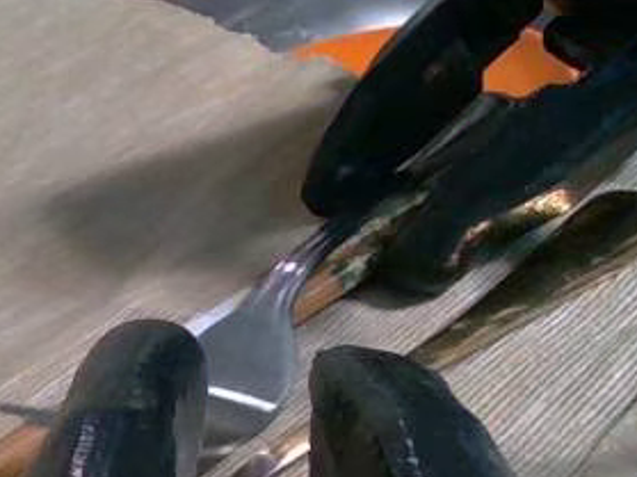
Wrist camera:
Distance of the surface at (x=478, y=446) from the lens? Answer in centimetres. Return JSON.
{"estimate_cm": 8}
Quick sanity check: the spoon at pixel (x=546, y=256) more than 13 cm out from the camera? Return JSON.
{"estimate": true}
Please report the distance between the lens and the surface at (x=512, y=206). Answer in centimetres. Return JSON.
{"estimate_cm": 21}
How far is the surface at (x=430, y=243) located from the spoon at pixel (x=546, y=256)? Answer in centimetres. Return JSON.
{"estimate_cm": 3}
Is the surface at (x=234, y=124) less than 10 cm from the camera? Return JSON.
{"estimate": false}
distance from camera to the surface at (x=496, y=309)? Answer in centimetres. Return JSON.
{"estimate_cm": 20}
